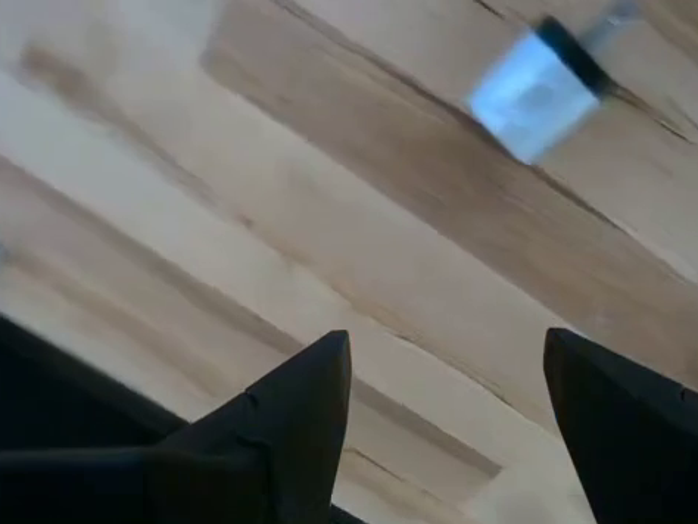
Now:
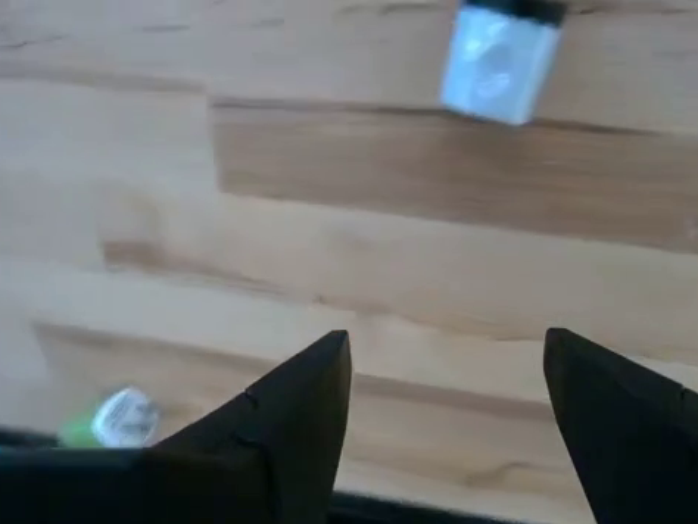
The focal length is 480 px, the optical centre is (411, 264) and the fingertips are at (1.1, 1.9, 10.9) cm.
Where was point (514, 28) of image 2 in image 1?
[565, 80]
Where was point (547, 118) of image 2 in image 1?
[544, 170]
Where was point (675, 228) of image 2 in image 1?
[587, 310]
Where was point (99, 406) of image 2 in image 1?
out of view
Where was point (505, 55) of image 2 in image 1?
[547, 98]
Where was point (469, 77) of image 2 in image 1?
[506, 100]
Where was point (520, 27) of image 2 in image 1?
[569, 82]
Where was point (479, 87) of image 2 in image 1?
[509, 113]
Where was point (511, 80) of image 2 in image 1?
[537, 122]
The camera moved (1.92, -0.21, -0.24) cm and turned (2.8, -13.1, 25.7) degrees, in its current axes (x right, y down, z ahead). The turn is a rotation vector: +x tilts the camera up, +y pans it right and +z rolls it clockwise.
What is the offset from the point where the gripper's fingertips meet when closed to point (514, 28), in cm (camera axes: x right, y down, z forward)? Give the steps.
Same point in image 1: (565, 80)
Lens distortion: small
Without the rotation = (565, 80) rotated by (-2.8, 13.1, -25.7) degrees = (588, 16)
Parallax in x = 588 - 514 = 74 px
Pixels from centre = 588 - 411 = 177 px
Depth = (focal length * move right - pixels from centre * move ahead) / parallax = (480 * 1.92 - 177 * (-0.24)) / 74 = (921.6 - (-42.48)) / 74 = 964.08 / 74 = 13.0 cm
Right of the camera = (x - centre x) * depth / focal length = (514 - 411) * 13.0 / 480 = 2.8 cm
Down from the camera = (y - centre y) * depth / focal length = (28 - 264) * 13.0 / 480 = -6.4 cm
Offset = (right, down, depth) - fingertips = (2.8, -6.4, 13.0) - (1.1, 1.9, 10.9) = (1.7, -8.3, 2.1) cm
Between the fingers? no
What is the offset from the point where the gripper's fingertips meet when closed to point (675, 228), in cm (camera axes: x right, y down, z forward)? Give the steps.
Same point in image 1: (587, 310)
Lens distortion: small
Without the rotation = (587, 310) rotated by (-2.8, 13.1, -25.7) degrees = (731, 223)
Parallax in x = 731 - 675 = 56 px
Pixels from centre = 731 - 411 = 320 px
Depth = (focal length * move right - pixels from centre * move ahead) / parallax = (480 * 1.92 - 320 * (-0.24)) / 56 = (921.6 - (-76.8)) / 56 = 998.4 / 56 = 17.8 cm
Right of the camera = (x - centre x) * depth / focal length = (675 - 411) * 17.8 / 480 = 9.8 cm
Down from the camera = (y - centre y) * depth / focal length = (228 - 264) * 17.8 / 480 = -1.3 cm
Offset = (right, down, depth) - fingertips = (9.8, -1.3, 17.8) - (1.1, 1.9, 10.9) = (8.7, -3.2, 6.9) cm
Between the fingers? no
